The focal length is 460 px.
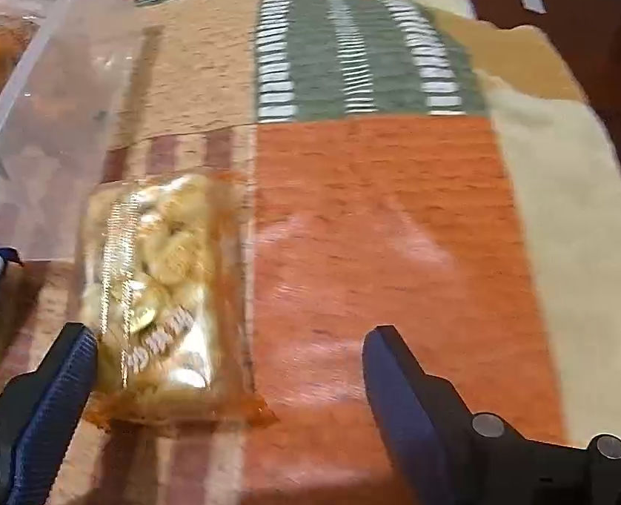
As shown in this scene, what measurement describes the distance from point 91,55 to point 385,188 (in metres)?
0.129

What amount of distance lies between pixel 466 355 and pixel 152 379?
0.304ft

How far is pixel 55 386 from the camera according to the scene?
8.0 centimetres

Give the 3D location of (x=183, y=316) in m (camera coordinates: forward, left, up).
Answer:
(0.122, 0.034, -0.018)

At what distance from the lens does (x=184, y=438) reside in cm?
12.5

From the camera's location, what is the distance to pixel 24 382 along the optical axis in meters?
0.078

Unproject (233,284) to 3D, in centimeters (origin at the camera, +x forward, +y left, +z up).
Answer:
(13.9, 2.4, -1.0)

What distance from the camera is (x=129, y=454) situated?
12.0cm

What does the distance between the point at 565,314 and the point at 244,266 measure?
11.5 cm

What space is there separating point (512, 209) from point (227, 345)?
11.3 cm

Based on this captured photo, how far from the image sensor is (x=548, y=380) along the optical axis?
0.426 ft

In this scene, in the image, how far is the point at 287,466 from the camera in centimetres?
11.9

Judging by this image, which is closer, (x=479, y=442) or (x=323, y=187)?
(x=479, y=442)

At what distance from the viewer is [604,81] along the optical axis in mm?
1099

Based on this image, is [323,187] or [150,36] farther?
[150,36]

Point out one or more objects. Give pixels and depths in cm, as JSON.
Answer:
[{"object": "biscuit pack", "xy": [160, 299], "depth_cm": 12.3}]

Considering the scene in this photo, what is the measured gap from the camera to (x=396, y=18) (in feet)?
0.678

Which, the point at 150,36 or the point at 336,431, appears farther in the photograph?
the point at 150,36
